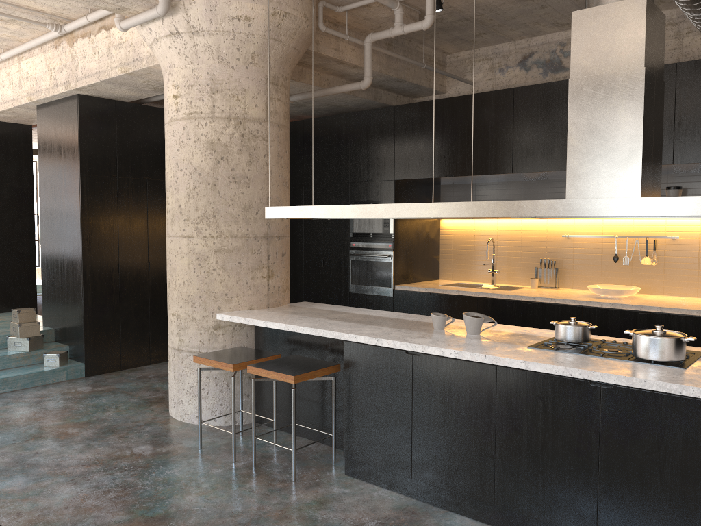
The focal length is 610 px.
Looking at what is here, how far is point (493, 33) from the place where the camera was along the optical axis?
268 inches

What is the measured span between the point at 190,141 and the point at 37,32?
9.42ft

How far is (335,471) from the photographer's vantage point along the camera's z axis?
4.08 metres

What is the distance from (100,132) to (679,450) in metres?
6.11

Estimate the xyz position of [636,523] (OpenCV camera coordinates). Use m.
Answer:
(1.34, 1.22, 2.84)

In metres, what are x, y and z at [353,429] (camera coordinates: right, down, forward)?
(0.02, 1.08, 3.94)

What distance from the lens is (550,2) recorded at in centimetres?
584

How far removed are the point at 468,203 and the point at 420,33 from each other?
3911 mm

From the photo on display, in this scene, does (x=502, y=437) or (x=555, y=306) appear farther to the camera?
(x=555, y=306)

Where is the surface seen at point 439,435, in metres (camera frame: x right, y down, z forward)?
(0.52, 1.00, 3.52)

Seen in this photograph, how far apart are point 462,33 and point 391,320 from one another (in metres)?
3.90

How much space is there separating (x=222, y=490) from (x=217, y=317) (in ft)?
4.72

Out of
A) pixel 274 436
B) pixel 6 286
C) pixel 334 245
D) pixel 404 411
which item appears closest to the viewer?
pixel 404 411

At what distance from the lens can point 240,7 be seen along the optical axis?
462 centimetres

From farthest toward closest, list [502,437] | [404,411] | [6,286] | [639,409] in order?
[6,286], [404,411], [502,437], [639,409]

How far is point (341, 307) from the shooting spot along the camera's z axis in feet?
16.9

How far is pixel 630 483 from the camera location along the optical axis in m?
2.85

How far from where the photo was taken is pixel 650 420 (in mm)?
2780

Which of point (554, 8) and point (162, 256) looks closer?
point (554, 8)

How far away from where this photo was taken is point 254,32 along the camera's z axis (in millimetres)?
4772

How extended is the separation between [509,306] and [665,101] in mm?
2327

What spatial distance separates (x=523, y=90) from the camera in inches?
235

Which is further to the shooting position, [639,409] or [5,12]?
[5,12]
